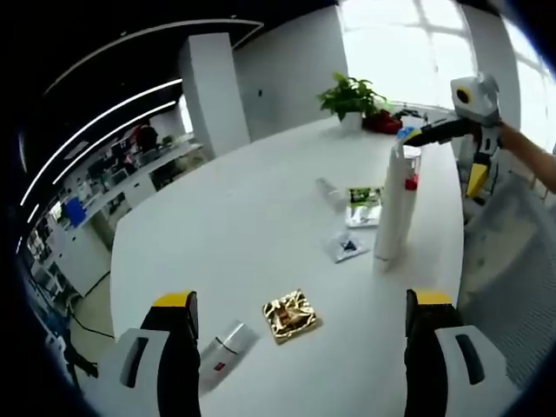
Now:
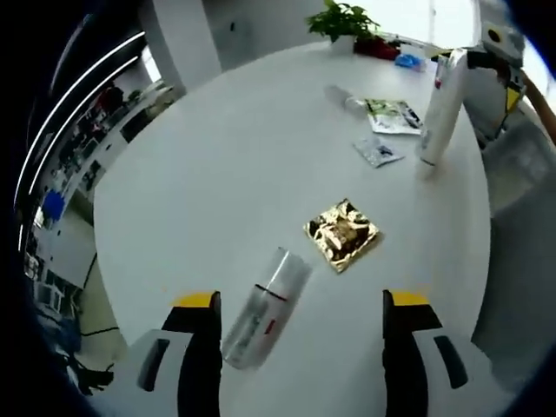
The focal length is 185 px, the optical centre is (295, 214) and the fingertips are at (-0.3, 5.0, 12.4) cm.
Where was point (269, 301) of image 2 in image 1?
[223, 351]
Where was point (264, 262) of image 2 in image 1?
[225, 325]
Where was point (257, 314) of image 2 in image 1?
[214, 357]
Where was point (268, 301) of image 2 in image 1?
[223, 351]
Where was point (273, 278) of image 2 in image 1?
[229, 337]
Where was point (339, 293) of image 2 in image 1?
[276, 359]
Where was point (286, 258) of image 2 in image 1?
[240, 327]
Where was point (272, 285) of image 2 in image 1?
[227, 342]
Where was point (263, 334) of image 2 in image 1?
[215, 371]
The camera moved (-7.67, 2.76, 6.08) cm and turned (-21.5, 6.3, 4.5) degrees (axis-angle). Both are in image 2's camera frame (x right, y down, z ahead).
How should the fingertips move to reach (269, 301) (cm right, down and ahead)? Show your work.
Match in image 1: (223, 351)
Lens distortion: too large to triangulate
Estimated depth ≈ 14.1 cm
Right of the camera ≈ -2.2 cm
Down from the camera ≈ 7.3 cm
From the fingertips = (right, down, depth) − fingertips = (-2.2, 7.3, 14.1) − (-0.3, 5.0, 12.4) = (-1.9, 2.3, 1.7) cm
Between the fingers? no
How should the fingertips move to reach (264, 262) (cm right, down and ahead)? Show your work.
Match in image 1: (225, 325)
Lens distortion: too large to triangulate
Estimated depth ≈ 18.7 cm
Right of the camera ≈ -3.3 cm
Down from the camera ≈ 5.1 cm
From the fingertips = (right, down, depth) − fingertips = (-3.3, 5.1, 18.7) − (-0.3, 5.0, 12.4) = (-3.0, 0.1, 6.3) cm
Between the fingers? no
